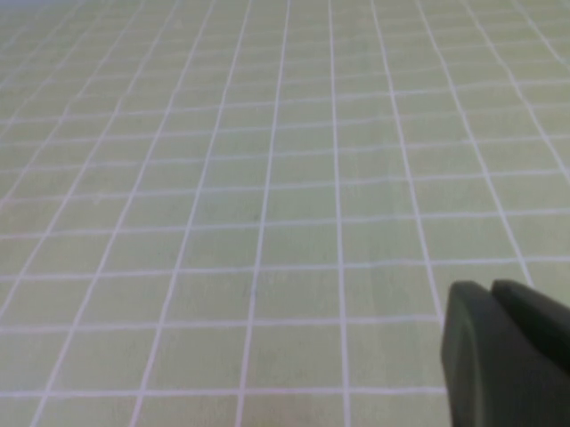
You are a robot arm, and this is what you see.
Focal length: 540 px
How much farther from the viewer is pixel (429, 123) than pixel (93, 397)? -> The distance from the camera to pixel (429, 123) exceeds that to pixel (93, 397) by 16.6cm.
Give me the depth of pixel (29, 357). -> In camera coordinates, pixel (29, 357) has a depth of 30.3cm.
How much distance separates the camera from pixel (248, 57)? -> Pixel (248, 57) lies at roughly 58.8cm from the camera.
Checking: how far is pixel (475, 125) from my camera right now? -> The camera sees pixel (475, 125) at a depth of 43.4cm.
